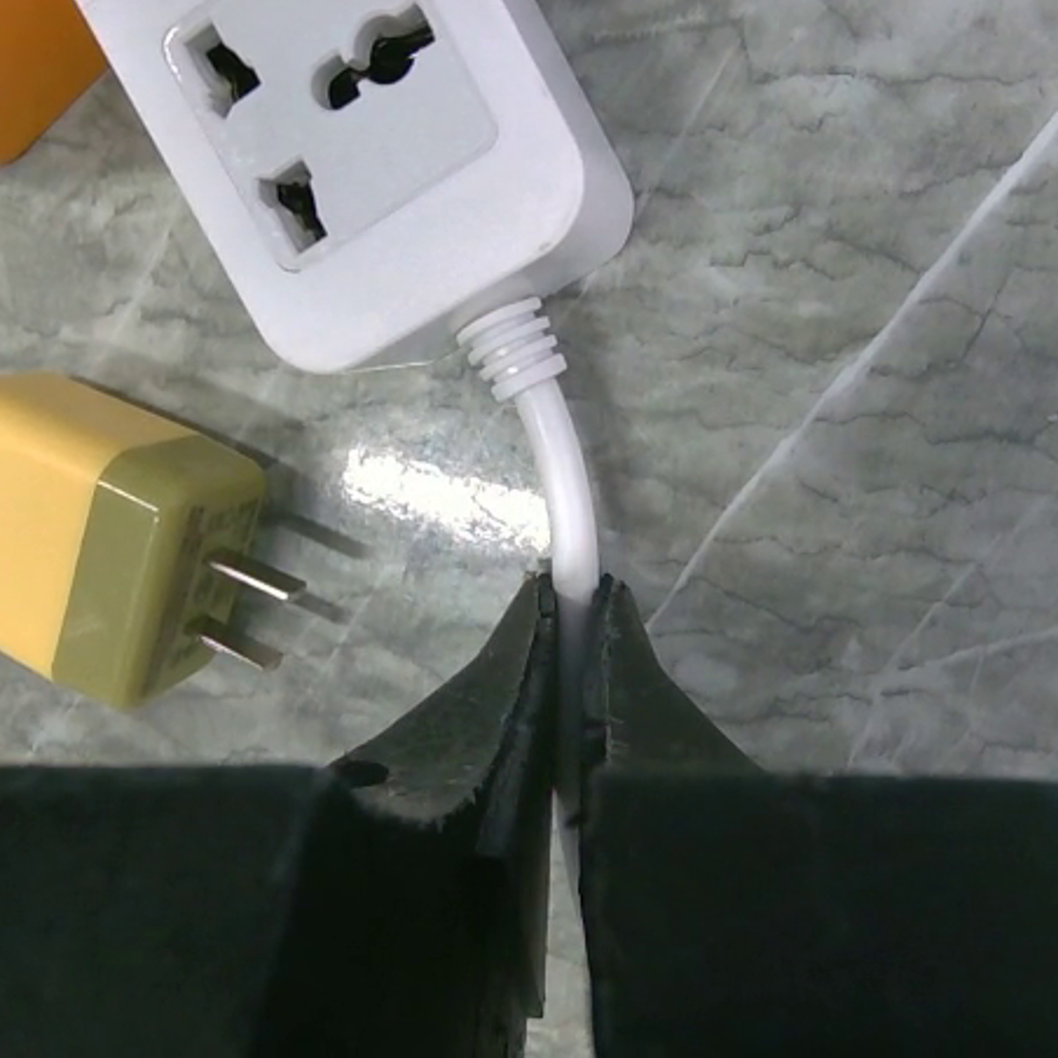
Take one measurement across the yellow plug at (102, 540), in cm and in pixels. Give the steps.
Real size ≈ 4.4 cm
Endpoints: (46, 676), (155, 414)
Size in pixels = sqrt((155 - 46)^2 + (676 - 414)^2) = 284 px
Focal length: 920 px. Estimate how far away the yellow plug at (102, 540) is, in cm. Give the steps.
Depth = focal length * real size / size in pixels = 920 * 4.4 / 284 = 14.3 cm
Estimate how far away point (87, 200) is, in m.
0.15
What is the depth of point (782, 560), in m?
0.14
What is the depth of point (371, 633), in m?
0.16
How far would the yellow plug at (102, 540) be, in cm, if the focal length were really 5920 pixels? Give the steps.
Depth = focal length * real size / size in pixels = 5920 * 4.4 / 284 = 91.7 cm
